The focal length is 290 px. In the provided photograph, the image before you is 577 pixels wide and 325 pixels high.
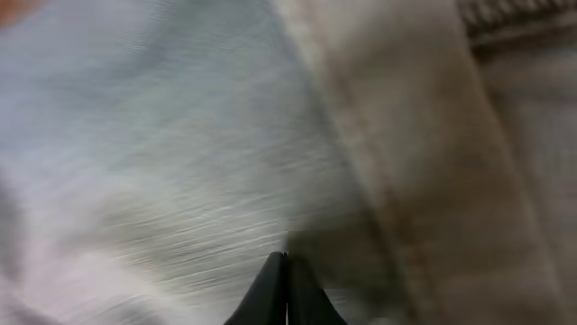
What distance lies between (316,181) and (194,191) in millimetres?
44

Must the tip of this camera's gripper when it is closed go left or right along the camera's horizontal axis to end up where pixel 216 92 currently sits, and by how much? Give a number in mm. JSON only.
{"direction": "left", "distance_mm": 21}

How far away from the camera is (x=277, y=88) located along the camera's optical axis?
0.277ft

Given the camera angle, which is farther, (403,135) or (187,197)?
(187,197)

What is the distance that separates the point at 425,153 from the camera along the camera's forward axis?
0.252 feet

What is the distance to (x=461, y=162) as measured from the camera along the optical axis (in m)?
0.07

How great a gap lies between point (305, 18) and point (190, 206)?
72mm

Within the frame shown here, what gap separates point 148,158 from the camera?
0.350ft

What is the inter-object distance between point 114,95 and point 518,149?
0.416ft

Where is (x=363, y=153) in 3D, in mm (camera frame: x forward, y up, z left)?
(81, 2, -22)

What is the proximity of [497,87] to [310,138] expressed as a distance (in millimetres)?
47

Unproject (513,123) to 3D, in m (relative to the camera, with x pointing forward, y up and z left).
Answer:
(0.070, 0.009, -0.055)

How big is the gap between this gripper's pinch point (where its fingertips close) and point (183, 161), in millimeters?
50

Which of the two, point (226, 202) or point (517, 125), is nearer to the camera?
point (517, 125)

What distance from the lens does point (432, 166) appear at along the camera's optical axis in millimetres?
77

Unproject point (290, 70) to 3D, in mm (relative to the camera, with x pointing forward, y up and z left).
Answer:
(82, 25, -1)

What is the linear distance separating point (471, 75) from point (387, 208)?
0.04 metres

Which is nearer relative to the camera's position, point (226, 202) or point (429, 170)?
point (429, 170)

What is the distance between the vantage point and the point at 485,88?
0.07 m

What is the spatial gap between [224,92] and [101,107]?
0.06 meters

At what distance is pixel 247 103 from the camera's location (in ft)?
0.29

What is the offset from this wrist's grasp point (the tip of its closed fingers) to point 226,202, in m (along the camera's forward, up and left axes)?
(0.003, 0.021, 0.020)

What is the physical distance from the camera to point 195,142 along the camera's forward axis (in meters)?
0.10

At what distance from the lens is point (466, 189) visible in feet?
0.25
